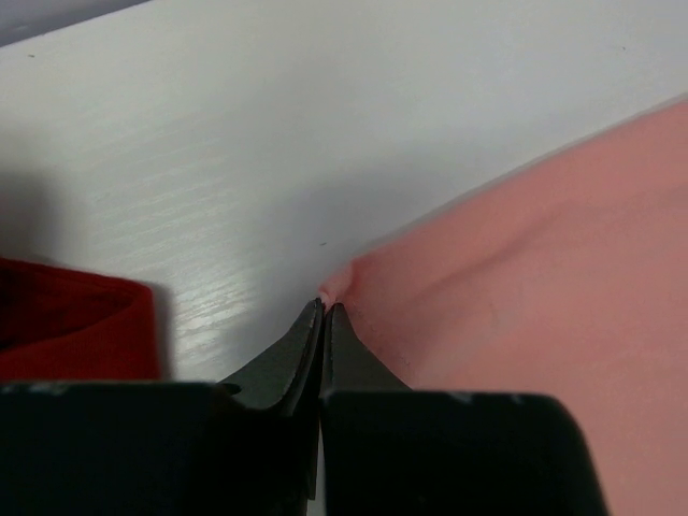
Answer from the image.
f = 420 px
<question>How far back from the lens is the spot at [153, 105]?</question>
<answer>The spot at [153, 105] sits about 0.152 metres away.</answer>
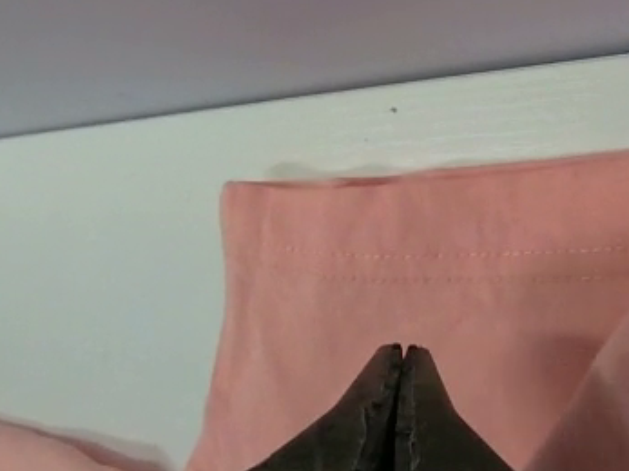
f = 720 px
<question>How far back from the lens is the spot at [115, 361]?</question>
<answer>The spot at [115, 361] sits about 0.246 metres away.</answer>
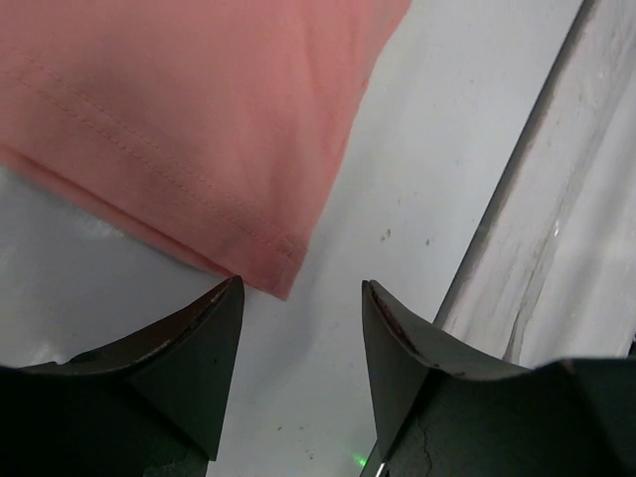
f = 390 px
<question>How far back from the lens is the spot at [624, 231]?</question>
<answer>The spot at [624, 231] sits about 0.497 metres away.</answer>
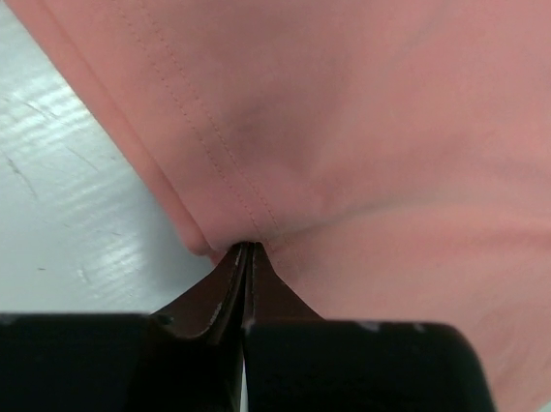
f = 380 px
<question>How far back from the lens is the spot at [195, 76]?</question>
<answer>The spot at [195, 76] sits about 0.123 metres away.</answer>
